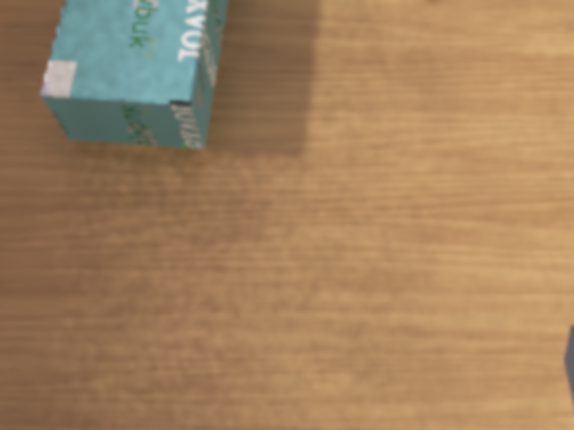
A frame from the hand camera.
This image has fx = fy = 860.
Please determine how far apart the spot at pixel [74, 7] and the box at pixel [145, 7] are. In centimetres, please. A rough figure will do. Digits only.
3
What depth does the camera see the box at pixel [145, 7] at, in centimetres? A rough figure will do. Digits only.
32
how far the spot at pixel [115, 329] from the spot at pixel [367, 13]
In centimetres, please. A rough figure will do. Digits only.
16
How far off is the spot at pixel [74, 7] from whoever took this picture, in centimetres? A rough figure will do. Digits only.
33
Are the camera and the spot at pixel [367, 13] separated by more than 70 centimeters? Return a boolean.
false
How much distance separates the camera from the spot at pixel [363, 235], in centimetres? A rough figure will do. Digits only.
33
